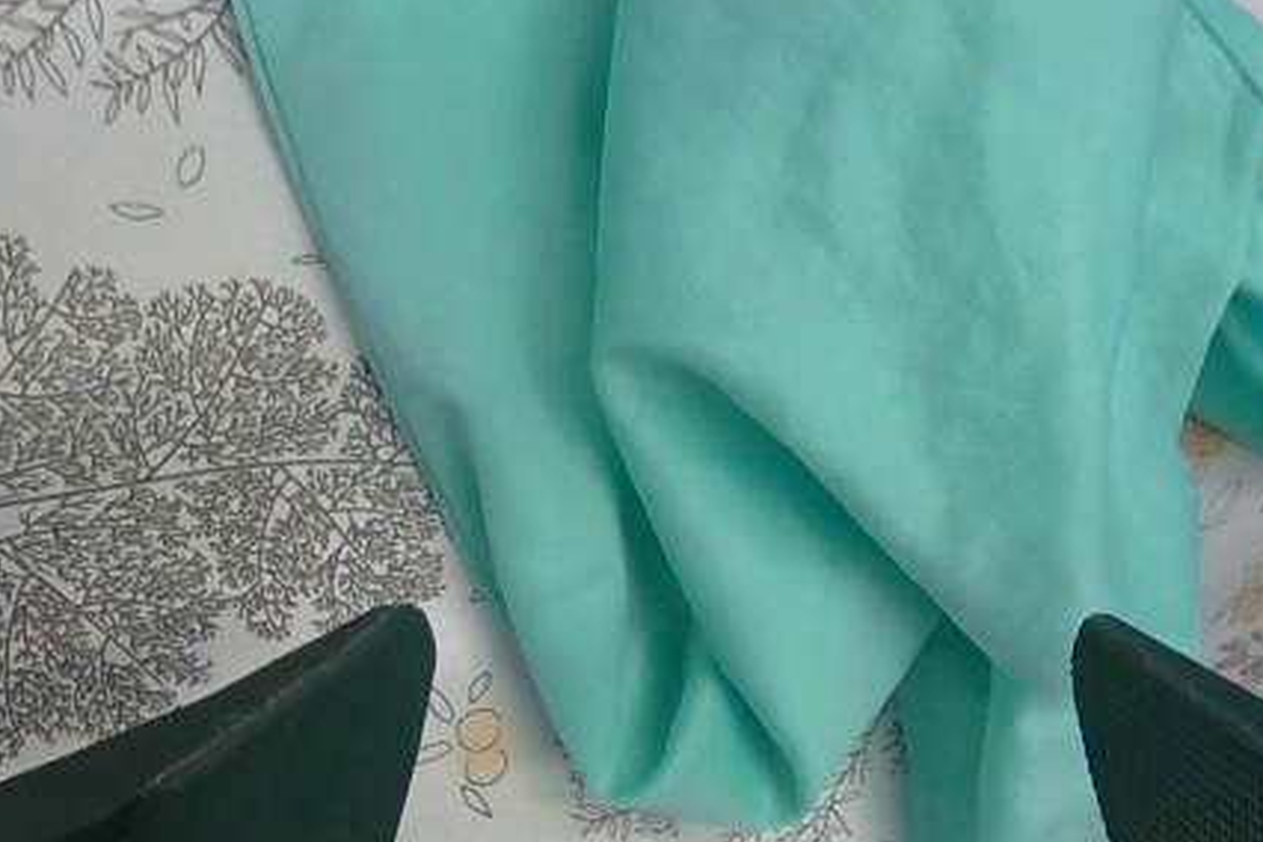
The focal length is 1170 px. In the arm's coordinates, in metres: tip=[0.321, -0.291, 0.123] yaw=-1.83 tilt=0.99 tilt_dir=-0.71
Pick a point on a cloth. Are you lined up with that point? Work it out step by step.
Cloth: pixel (781, 309)
Going straight down, the gripper lands at: (496, 583)
Gap right in the image ≈ 0.038 m
Gap up in the image ≈ 0.051 m
Image right, in the arm's axes = (cos(yaw), sin(yaw)) = (cos(-1.83), sin(-1.83)) = (-0.256, -0.967)
Image up, in the arm's axes = (-sin(yaw), cos(yaw)) = (0.967, -0.256)
Move = gap right * image right + gap up * image up = 0.038 * (-0.256, -0.967) + 0.051 * (0.967, -0.256) = (0.040, -0.050) m
New position = tip + move = (0.321, -0.291) + (0.040, -0.050) = (0.361, -0.341) m
Length of the move = sqrt(0.040^2 + (-0.050)^2) = 0.064 m
Lined up (within 0.02 m)? 0.064 >= 0.02, so no
